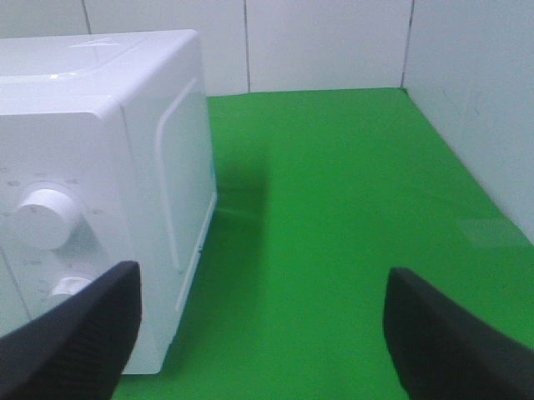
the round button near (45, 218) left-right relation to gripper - Left
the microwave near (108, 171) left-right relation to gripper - Left
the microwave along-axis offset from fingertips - 15 cm
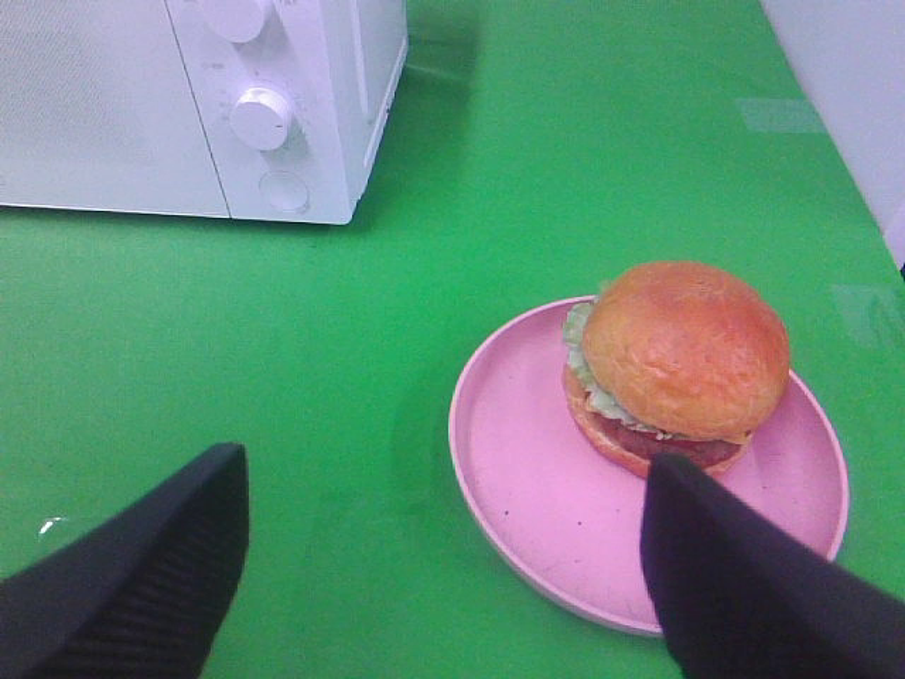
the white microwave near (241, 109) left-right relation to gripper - Left
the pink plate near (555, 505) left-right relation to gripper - Right
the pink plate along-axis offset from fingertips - 21 cm
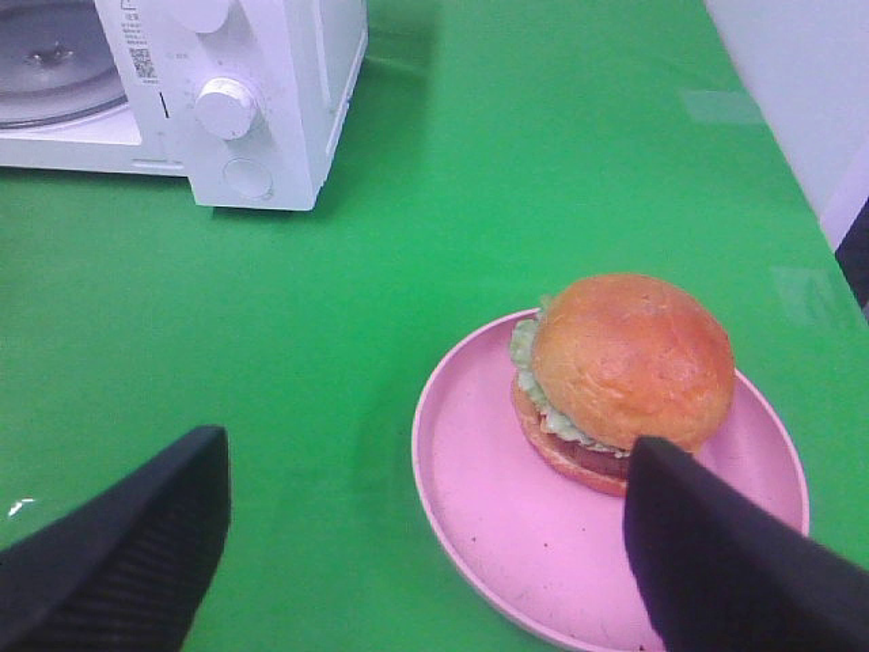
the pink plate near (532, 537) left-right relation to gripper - Right
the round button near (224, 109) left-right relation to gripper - Left
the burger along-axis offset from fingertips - 20 cm
